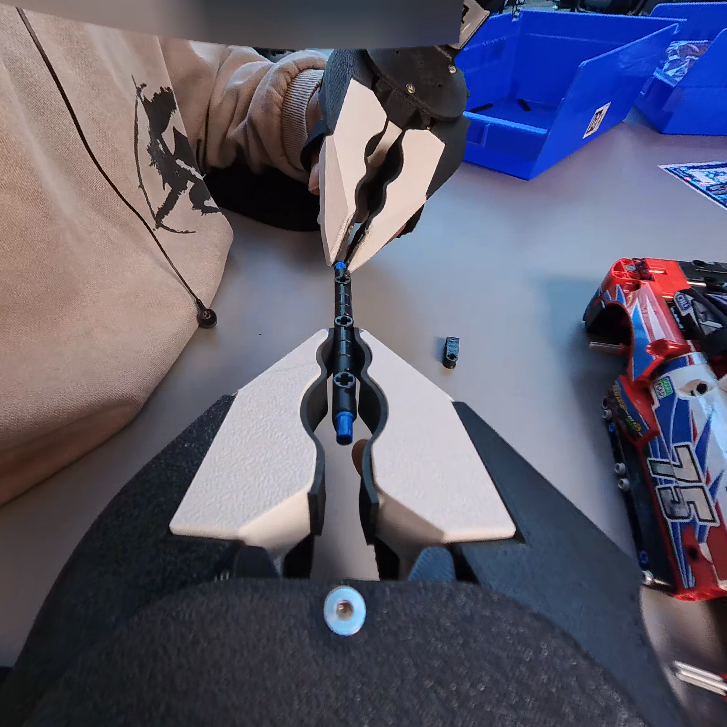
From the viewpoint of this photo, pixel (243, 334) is 0.25 m away.
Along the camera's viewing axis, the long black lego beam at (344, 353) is 0.12 m out.
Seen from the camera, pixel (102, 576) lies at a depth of 0.05 m.
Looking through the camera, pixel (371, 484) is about 0.07 m away.
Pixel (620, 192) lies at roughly 0.38 m from the camera.
